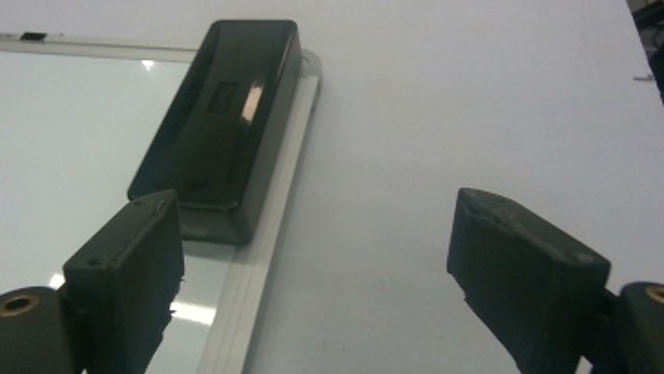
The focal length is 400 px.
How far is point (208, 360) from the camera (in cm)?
15.0
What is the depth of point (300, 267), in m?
0.174
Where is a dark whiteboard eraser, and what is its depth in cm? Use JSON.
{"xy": [212, 155], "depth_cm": 16.9}
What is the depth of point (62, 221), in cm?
19.4
